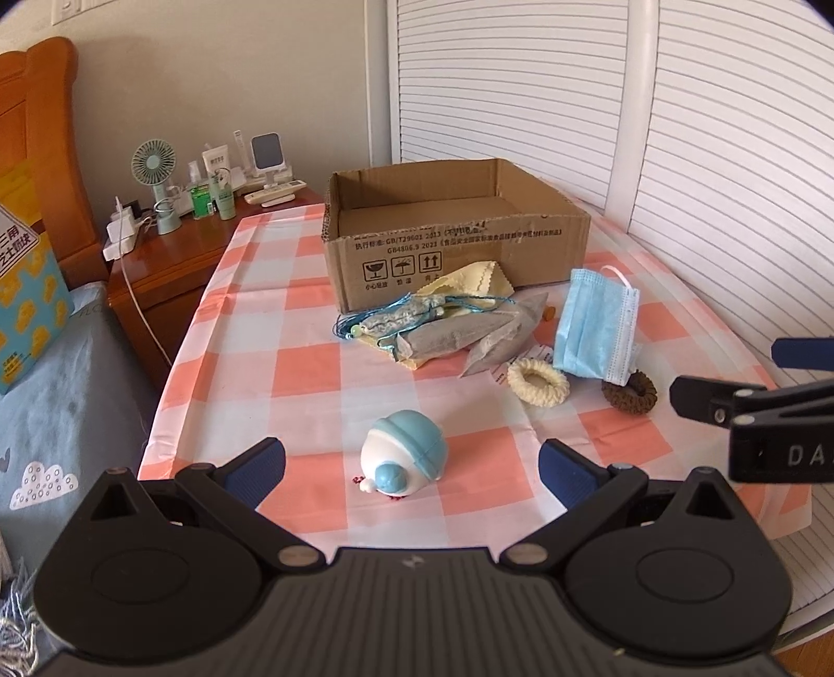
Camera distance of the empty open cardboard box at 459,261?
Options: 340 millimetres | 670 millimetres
340 millimetres
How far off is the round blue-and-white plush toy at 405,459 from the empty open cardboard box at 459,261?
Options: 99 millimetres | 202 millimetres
202 millimetres
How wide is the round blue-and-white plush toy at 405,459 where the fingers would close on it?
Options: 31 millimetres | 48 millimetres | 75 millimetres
48 millimetres
